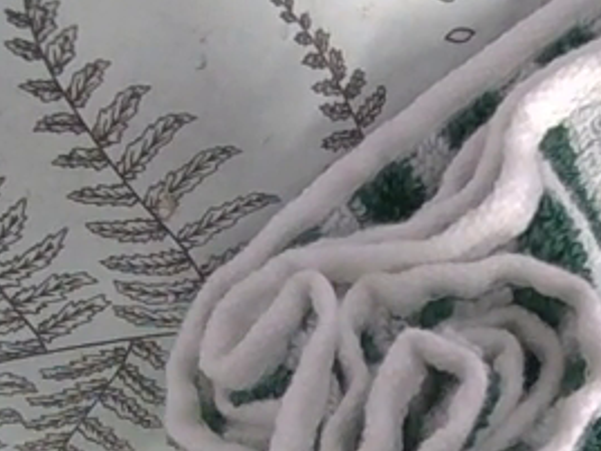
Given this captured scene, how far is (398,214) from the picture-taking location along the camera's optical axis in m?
0.133

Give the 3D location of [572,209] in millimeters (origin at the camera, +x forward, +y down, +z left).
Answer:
(132, -2, -38)

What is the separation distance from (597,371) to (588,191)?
0.092 ft

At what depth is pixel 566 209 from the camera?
0.426ft

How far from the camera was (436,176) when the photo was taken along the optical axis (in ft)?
0.432

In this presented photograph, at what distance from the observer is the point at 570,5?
132 millimetres

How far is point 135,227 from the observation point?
5.12 inches

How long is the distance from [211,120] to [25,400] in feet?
0.156

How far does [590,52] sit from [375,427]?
5.6 cm

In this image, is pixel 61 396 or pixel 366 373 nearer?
pixel 366 373

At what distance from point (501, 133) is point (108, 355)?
0.206 ft

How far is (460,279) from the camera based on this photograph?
11.8 centimetres

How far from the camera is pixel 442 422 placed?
0.363 ft

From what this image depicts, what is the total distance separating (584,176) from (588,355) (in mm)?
27

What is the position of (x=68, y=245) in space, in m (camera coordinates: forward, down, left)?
(0.128, 0.003, 0.029)

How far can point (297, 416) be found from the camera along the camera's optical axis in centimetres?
11.3

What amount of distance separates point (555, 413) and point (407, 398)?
19mm

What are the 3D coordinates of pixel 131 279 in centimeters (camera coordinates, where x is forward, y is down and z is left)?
(13.3, 0.8, 2.3)

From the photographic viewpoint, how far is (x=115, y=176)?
125 millimetres
